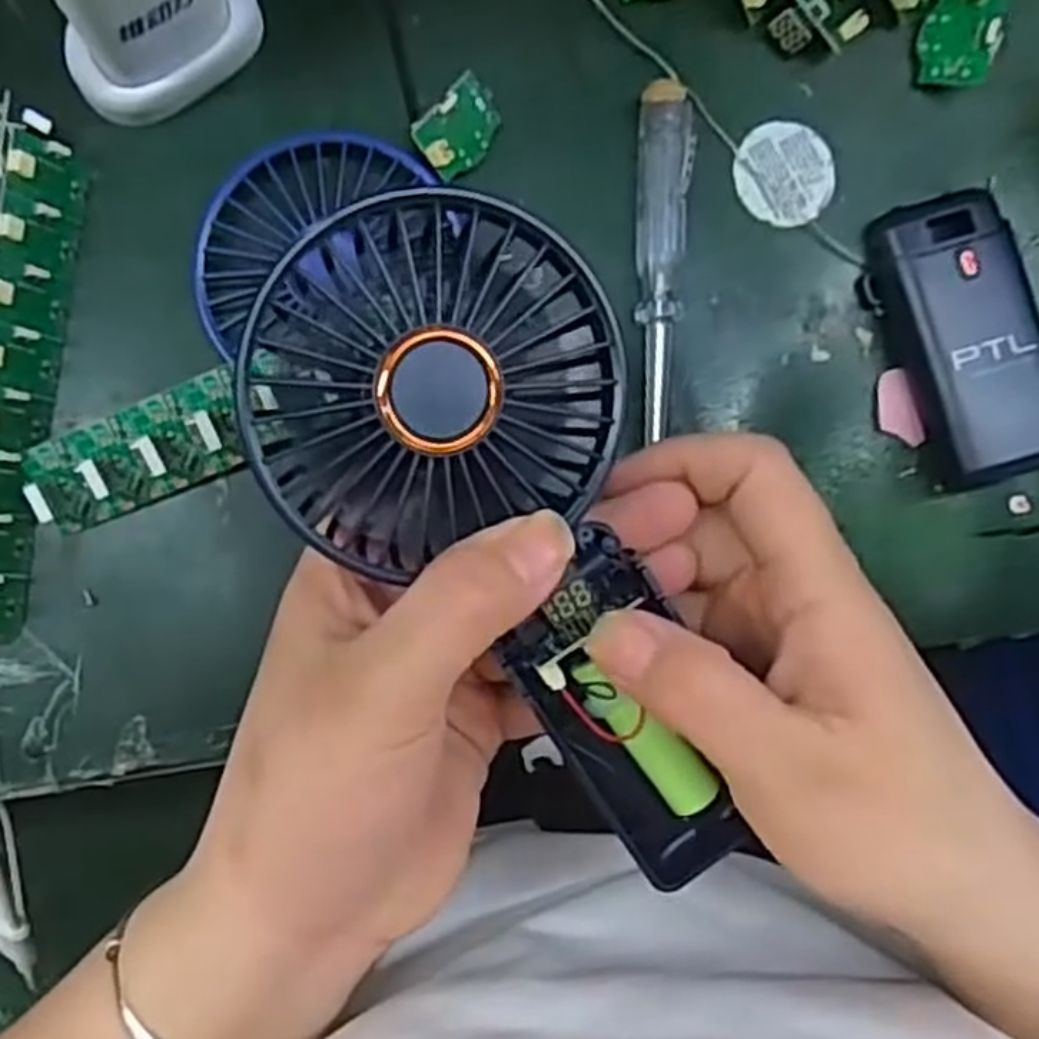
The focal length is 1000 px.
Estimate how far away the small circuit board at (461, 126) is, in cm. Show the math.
Endpoints: (426, 160), (492, 95)
Real span ≈ 3.0 cm
Span in the image = sqrt((492 - 426)^2 + (160 - 95)^2) = 93 px
Distance from the camera = focal length * real span / span in the image = 1000 * 3.0 / 93 = 32.3 cm
